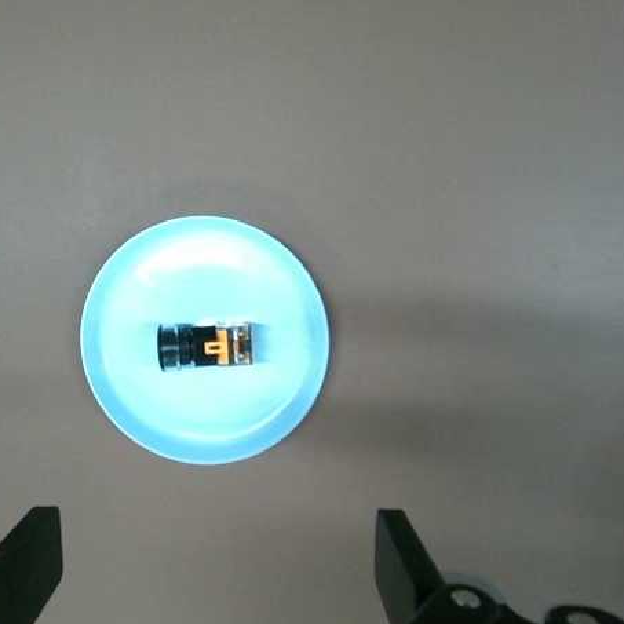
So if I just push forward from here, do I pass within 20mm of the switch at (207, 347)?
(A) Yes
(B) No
(B) No

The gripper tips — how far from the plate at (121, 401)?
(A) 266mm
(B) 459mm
(A) 266mm

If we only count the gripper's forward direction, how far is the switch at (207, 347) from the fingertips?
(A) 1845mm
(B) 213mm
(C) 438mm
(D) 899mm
(B) 213mm

